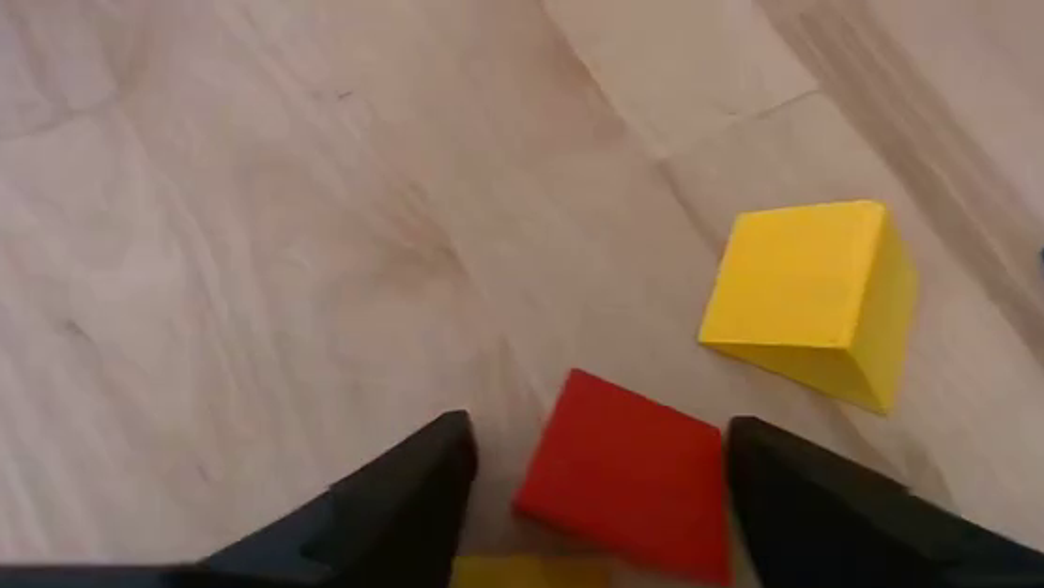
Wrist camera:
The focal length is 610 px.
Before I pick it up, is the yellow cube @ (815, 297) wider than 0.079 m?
no
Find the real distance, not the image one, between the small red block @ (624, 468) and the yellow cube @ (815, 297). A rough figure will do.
The real-world distance between the small red block @ (624, 468) and the yellow cube @ (815, 297) is approximately 4 cm.
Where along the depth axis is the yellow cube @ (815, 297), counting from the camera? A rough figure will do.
The yellow cube @ (815, 297) sits 10 cm from the camera.
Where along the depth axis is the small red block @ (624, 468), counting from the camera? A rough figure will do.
Looking through the camera, the small red block @ (624, 468) is about 10 cm away.
